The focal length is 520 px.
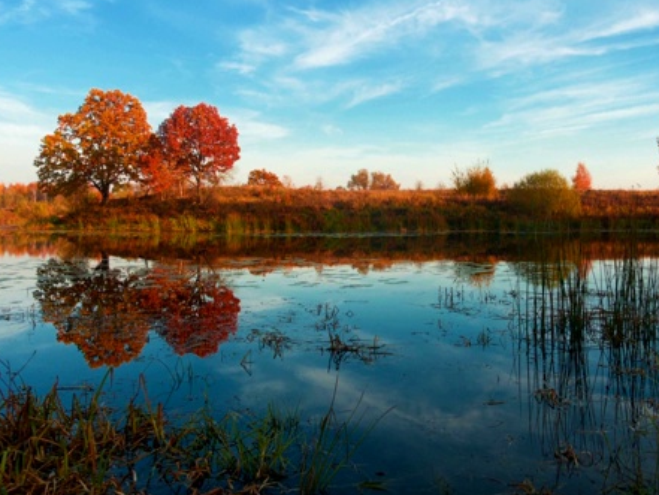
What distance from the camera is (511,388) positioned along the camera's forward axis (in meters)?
5.03

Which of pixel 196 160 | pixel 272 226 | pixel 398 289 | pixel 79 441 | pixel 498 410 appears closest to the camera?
pixel 79 441

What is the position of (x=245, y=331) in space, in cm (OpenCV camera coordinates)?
(-117, 119, 762)

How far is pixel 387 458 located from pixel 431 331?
3.77 m

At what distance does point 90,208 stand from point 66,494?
3619cm

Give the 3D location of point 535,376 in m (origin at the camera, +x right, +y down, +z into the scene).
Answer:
(2.19, 1.37, 5.36)

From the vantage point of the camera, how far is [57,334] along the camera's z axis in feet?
24.9

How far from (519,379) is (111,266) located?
1302 centimetres

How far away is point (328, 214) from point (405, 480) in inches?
1205

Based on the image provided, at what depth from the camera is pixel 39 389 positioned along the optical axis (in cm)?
538

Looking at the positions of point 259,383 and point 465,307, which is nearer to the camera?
point 259,383

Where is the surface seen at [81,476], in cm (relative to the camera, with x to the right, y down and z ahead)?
(-148, 138, 335)

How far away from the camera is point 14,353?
6.74 m

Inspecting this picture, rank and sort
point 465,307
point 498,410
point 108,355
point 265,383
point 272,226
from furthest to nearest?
point 272,226, point 465,307, point 108,355, point 265,383, point 498,410

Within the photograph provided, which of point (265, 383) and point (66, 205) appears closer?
point (265, 383)

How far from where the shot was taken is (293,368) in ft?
19.3

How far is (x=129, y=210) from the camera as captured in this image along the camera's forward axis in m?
35.2

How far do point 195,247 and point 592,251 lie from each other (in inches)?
611

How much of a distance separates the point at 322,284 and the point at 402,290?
1.96 m

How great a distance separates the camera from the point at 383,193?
43620 millimetres

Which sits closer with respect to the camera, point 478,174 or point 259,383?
point 259,383

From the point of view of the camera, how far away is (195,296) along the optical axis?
34.1ft

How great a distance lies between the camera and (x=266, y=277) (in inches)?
511
